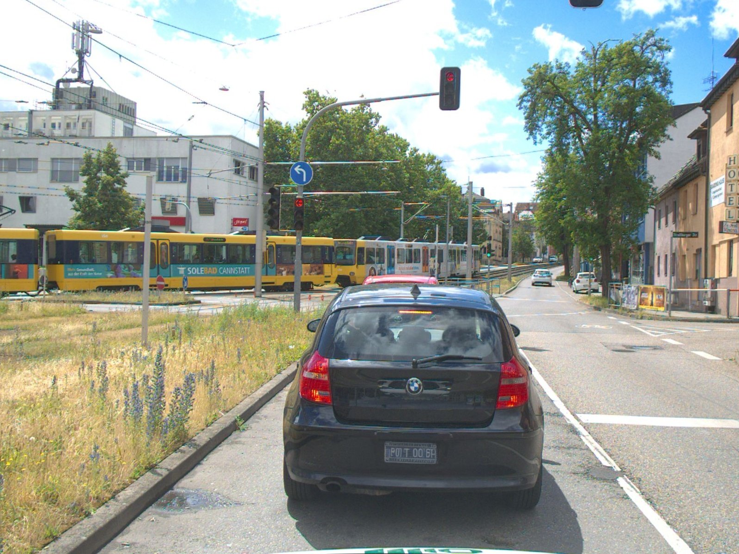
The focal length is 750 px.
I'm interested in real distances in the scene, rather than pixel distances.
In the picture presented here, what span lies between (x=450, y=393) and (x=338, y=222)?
2636 inches

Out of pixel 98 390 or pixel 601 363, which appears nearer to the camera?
pixel 98 390

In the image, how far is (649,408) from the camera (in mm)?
8754

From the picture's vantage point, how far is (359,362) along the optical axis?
14.7 ft

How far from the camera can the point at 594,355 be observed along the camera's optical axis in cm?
1446

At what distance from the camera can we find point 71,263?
3879 cm

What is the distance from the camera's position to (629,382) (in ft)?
36.0

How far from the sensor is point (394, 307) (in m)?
4.60

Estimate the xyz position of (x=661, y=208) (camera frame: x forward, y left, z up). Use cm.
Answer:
(4310, -1702, 379)

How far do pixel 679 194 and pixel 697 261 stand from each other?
4.96m

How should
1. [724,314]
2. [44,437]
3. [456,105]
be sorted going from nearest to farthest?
[44,437] → [456,105] → [724,314]

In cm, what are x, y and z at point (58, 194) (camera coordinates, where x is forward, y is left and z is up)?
(7289, 3009, 765)

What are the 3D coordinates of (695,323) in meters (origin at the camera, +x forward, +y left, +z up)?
(23.99, -10.59, -1.44)

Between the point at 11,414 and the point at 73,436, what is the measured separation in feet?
4.34

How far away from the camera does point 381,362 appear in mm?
4426

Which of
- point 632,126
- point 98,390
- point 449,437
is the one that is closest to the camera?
point 449,437

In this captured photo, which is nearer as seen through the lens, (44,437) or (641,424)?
(44,437)

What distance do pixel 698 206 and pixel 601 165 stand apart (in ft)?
16.2

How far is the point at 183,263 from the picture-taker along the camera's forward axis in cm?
4289

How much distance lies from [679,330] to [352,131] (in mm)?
56848

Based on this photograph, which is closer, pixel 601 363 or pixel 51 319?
pixel 601 363

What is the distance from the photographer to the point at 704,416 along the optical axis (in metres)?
8.24

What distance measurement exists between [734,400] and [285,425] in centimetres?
577
